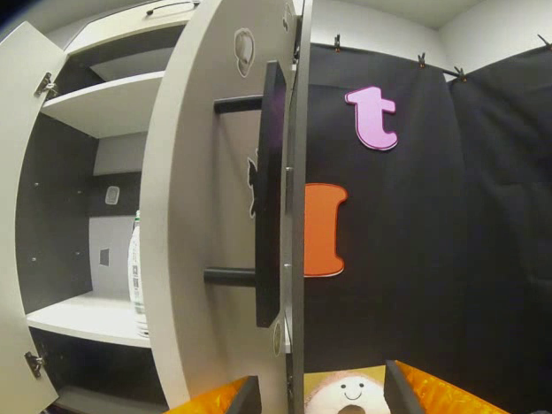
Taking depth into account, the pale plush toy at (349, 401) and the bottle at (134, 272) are 519 millimeters apart.
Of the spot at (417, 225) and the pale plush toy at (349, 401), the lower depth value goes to the pale plush toy at (349, 401).
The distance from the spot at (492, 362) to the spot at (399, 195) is 802 millimeters.
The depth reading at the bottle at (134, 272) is 347 millimeters.
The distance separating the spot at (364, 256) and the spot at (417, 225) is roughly 234 millimeters.
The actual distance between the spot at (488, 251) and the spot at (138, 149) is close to 1192 millimeters.
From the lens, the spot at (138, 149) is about 666 millimeters away.
